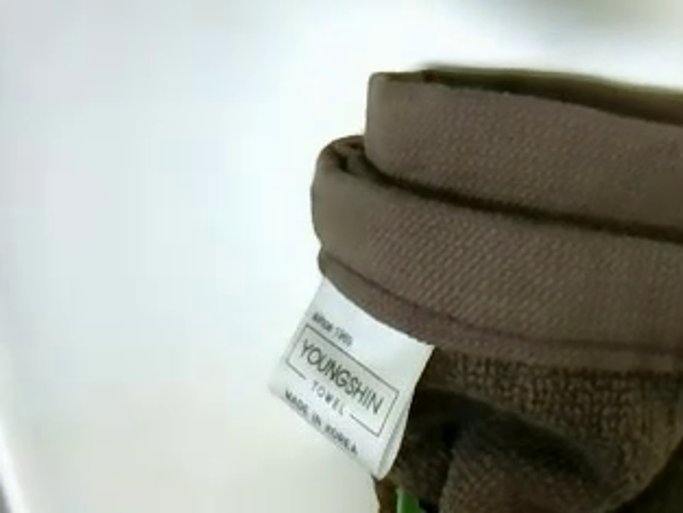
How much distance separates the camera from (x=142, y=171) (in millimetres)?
166

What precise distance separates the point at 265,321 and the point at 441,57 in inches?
2.57

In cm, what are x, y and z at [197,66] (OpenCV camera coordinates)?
(-3.0, -3.9, 15.8)

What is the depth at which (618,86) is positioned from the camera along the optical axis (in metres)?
0.134

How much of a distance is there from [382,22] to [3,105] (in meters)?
0.090

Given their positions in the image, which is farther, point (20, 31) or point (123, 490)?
point (123, 490)

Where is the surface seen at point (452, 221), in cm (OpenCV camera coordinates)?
(1.5, -0.5, 11.0)

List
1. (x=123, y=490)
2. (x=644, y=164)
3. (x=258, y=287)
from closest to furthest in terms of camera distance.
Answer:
(x=644, y=164), (x=258, y=287), (x=123, y=490)

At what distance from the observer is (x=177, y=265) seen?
0.170 meters

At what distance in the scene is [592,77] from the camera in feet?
0.454

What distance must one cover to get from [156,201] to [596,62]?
94mm

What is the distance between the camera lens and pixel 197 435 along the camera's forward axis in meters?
0.178

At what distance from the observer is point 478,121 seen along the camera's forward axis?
0.359 feet

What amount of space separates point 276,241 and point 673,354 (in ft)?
0.278

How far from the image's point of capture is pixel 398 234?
0.373ft

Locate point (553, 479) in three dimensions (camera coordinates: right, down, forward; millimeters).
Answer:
(31, 33, 112)

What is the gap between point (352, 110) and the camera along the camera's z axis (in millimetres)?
152

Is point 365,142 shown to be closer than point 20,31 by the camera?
Yes

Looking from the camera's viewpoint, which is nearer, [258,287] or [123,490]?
[258,287]

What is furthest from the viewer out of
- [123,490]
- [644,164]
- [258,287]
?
[123,490]

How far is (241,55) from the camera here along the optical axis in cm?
15.5

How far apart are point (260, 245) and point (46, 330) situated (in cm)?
6.1

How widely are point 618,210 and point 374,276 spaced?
1.43 inches
